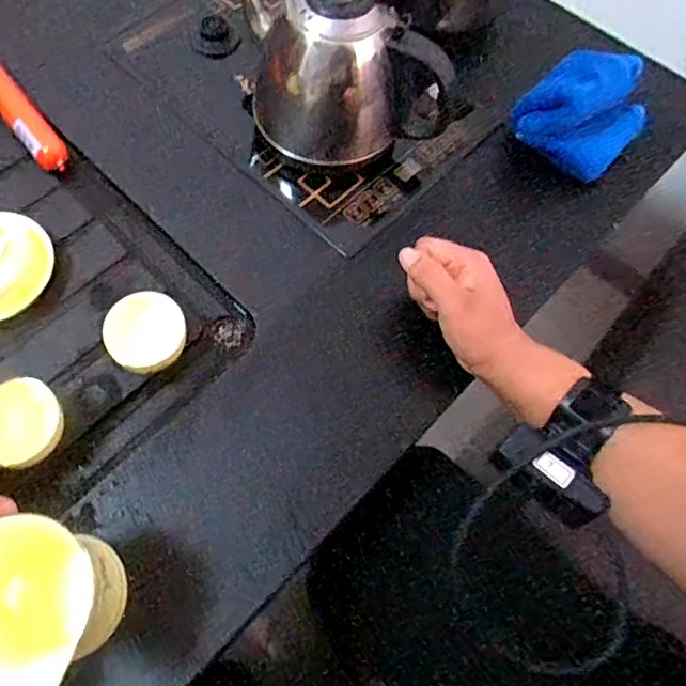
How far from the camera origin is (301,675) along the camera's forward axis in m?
0.573

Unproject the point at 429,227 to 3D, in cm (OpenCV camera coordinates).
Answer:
(9.4, -13.3, 69.1)

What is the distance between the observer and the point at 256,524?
17.71 inches

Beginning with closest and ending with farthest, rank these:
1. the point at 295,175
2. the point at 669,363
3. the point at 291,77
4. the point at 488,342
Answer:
1. the point at 488,342
2. the point at 291,77
3. the point at 295,175
4. the point at 669,363

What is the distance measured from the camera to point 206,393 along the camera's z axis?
18.81 inches

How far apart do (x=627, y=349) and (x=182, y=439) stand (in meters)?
0.611

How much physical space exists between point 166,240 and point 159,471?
200 millimetres

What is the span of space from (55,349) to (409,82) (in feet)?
1.205

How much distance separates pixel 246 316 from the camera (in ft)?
1.641

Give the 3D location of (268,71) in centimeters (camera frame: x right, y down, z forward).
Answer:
(-6.5, -23.5, 50.0)

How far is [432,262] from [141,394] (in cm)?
24.3

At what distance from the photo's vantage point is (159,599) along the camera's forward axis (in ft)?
1.359

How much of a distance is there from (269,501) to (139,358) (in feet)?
0.475

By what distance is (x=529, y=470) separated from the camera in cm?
41.5

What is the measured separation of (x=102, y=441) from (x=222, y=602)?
0.144 meters

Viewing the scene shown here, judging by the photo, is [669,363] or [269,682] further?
[669,363]

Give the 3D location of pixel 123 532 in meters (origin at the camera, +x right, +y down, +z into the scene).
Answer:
(-0.156, 0.132, 0.420)

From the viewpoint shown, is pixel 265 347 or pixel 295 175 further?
pixel 295 175

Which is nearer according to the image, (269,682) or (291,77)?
(291,77)

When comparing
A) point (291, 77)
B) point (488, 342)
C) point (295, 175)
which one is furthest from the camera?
point (295, 175)

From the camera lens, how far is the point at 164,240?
0.514 m

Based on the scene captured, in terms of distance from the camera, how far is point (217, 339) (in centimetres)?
49.4

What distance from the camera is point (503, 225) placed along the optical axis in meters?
0.690
